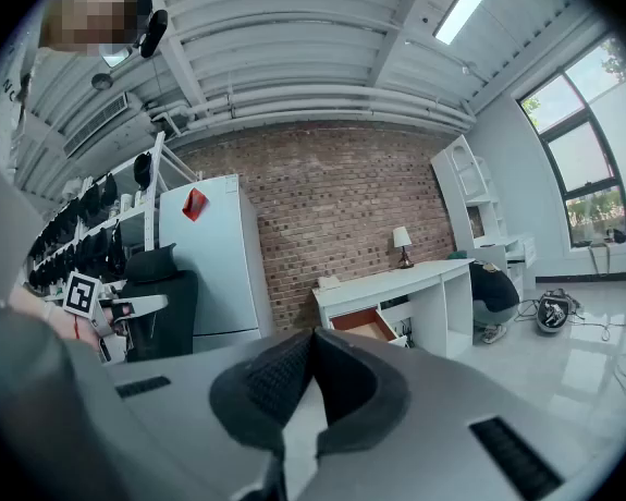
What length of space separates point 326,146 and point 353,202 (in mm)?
676

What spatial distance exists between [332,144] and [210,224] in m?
1.48

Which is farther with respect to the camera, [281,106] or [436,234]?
[436,234]

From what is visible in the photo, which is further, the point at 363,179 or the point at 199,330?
the point at 363,179

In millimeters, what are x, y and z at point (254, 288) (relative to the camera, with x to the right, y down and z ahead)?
(-323, 207, 865)

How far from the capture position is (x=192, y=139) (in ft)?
4.57

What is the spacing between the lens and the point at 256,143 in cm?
148.5

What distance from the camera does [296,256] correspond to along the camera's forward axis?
56.23 inches

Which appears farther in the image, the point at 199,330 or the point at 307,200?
the point at 307,200

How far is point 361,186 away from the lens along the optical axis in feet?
5.11

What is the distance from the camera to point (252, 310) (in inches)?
30.15

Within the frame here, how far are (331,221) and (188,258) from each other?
114.9 cm

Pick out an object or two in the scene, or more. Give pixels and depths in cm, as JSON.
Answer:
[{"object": "open drawer", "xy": [363, 324], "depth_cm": 93.8}]

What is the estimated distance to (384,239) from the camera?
60.35 inches

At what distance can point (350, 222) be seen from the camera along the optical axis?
4.948ft

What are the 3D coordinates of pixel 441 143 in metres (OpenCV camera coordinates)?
(1.882, -1.576, 1.789)

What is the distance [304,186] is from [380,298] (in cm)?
116.6

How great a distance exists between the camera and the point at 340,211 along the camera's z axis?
150.8cm
